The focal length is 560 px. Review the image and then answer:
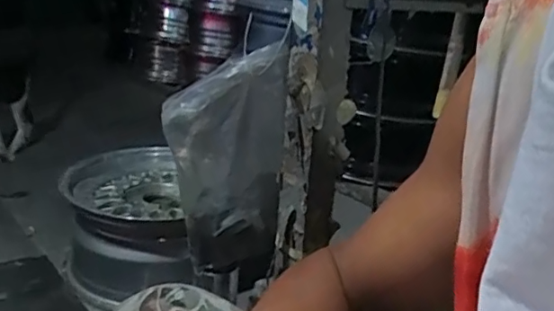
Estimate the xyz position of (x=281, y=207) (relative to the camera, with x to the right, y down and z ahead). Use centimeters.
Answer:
(0.5, 6.8, 73.7)

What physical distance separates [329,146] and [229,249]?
0.193 metres

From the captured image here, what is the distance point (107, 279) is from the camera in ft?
3.922

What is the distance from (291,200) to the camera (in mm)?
706

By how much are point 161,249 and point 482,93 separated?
0.979 m

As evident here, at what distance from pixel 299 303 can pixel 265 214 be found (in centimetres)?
39.9

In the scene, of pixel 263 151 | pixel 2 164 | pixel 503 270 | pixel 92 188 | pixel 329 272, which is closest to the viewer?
pixel 503 270

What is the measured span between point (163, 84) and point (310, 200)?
196.0 centimetres

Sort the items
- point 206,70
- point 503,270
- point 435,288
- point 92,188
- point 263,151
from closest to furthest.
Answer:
point 503,270 → point 435,288 → point 263,151 → point 92,188 → point 206,70

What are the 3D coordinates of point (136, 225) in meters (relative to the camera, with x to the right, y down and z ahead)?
(-0.281, 0.139, 1.123)

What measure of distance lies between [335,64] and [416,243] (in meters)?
0.358

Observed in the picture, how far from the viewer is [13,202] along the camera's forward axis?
5.049ft

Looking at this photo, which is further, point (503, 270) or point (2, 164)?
point (2, 164)

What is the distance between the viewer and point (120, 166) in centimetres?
141.5

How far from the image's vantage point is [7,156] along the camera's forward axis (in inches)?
75.76

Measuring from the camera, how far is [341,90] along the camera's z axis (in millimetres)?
661

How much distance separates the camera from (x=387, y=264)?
13.21 inches

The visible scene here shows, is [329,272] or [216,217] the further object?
[216,217]

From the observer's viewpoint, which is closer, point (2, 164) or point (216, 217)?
point (216, 217)

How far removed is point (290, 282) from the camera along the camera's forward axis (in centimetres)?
37.1

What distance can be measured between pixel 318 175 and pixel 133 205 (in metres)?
0.686

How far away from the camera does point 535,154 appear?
0.193 meters

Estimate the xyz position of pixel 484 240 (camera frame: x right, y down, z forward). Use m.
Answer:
(0.098, 0.040, 0.265)
